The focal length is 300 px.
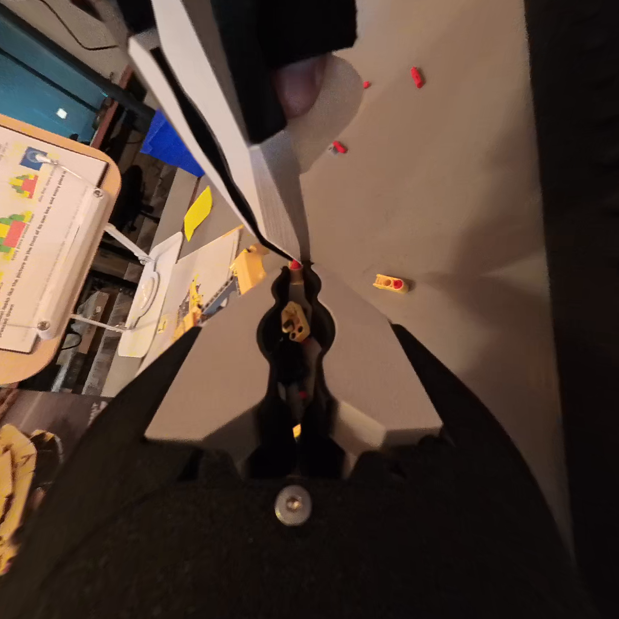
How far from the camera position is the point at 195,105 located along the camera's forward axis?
0.306 ft

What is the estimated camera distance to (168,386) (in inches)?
2.94

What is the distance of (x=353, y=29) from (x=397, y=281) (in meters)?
0.13

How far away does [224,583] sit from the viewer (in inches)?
1.71

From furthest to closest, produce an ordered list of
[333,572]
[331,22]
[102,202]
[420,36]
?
[102,202] → [420,36] → [331,22] → [333,572]

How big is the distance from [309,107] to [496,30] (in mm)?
208

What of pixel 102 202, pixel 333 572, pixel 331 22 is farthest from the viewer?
pixel 102 202

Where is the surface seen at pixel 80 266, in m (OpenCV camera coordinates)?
(-0.311, -0.059, 0.400)

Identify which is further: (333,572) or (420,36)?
(420,36)

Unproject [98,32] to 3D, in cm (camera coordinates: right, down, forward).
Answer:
(-252.7, -331.4, 338.3)

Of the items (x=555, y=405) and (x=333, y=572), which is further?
(x=555, y=405)

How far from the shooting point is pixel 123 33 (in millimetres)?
101

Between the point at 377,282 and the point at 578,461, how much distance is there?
0.408 feet

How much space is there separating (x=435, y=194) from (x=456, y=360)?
0.11 metres

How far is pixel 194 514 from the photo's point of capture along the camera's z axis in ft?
0.16

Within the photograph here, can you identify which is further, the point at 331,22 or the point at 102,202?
the point at 102,202

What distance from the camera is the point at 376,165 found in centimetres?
24.3

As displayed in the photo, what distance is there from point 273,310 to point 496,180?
15.7 cm

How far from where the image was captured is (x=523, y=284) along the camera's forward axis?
0.15m

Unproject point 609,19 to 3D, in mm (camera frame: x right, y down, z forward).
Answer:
(139, -135, 138)

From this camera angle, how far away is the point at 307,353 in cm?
23.6

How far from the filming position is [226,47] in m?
0.07

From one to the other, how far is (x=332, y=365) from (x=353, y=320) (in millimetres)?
21
